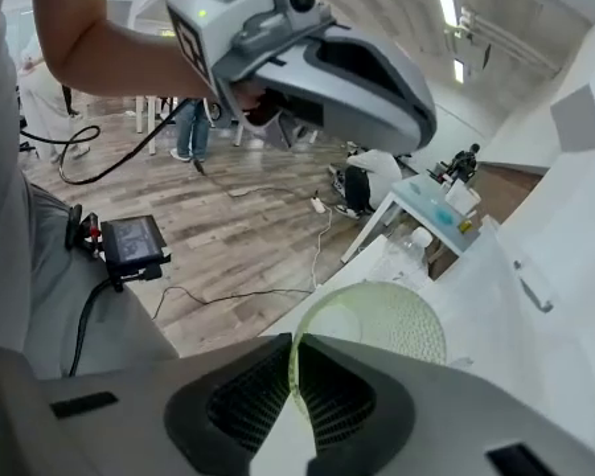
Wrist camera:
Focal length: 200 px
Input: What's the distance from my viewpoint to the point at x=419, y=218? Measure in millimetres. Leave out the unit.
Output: 1109
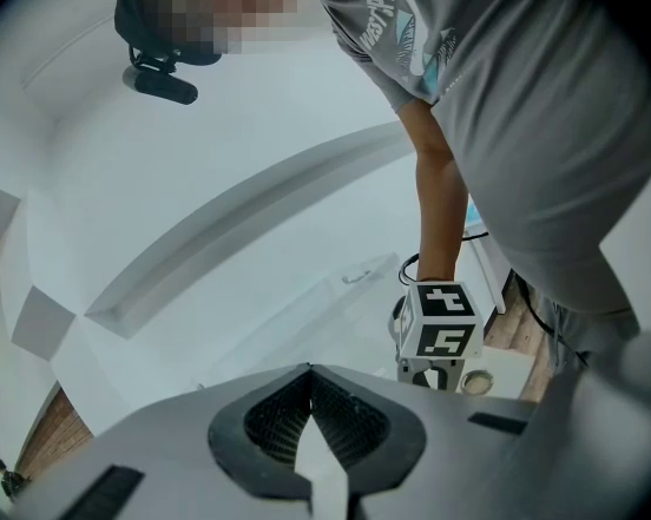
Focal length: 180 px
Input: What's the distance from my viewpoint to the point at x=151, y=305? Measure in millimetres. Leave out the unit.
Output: 489
